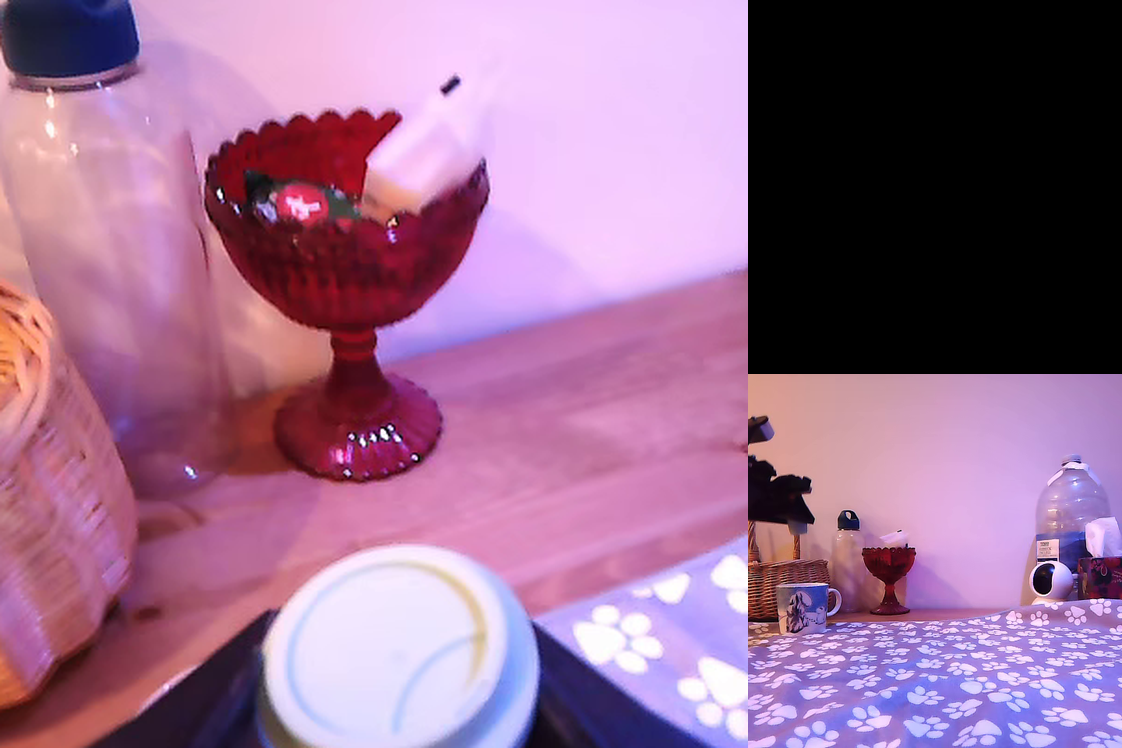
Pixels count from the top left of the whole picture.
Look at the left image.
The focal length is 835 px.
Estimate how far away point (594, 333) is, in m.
0.52
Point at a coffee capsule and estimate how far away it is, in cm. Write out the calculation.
Location: (392, 672)
Edge pixels: (262, 652), (522, 747)
Apparent size = √((522 - 262)² + (747 - 652)²) = 277 px
Actual size ≈ 3.4 cm
Depth = focal length · actual size / apparent size = 835 · 3.4 / 277 = 10.2 cm
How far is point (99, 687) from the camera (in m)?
0.34
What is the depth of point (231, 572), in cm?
38.5
